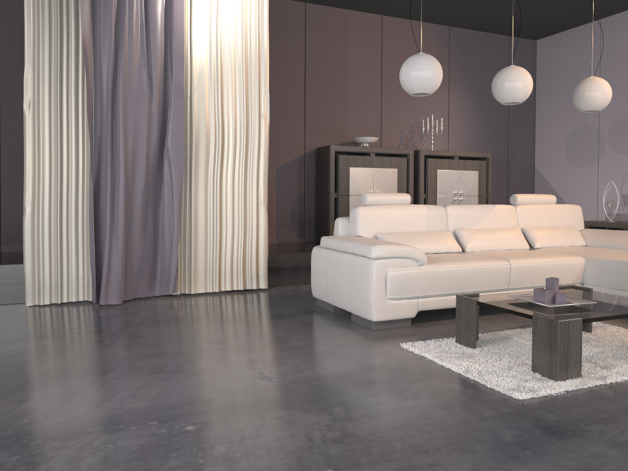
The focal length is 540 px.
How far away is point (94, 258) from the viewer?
403cm

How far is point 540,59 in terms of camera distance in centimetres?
746

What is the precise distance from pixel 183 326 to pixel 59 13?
2505mm

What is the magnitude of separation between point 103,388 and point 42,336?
42.9 inches

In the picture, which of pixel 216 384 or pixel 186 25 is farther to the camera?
pixel 186 25

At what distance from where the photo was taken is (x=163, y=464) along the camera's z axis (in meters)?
1.67

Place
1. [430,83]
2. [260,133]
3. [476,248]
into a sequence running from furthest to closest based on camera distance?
[260,133]
[476,248]
[430,83]

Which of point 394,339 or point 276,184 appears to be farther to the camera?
point 276,184

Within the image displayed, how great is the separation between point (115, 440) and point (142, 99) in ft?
9.54

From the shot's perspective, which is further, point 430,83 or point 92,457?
point 430,83

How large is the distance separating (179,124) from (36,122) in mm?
1034

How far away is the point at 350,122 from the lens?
20.9 ft

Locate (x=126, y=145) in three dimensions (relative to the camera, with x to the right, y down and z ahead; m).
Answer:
(-1.42, -0.48, 4.10)

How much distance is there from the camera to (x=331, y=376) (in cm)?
250

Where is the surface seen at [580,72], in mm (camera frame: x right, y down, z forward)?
(3374, -1722, 6878)

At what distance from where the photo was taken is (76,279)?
4.13 meters

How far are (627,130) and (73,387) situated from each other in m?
6.35

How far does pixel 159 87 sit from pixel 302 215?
2418mm

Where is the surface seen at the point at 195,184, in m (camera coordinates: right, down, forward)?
(-0.98, -0.20, 4.48)

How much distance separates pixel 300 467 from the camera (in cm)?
166

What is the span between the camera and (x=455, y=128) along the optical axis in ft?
22.9

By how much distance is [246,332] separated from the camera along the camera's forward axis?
330 cm

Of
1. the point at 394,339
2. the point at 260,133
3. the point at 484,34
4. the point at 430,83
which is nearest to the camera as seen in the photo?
the point at 394,339
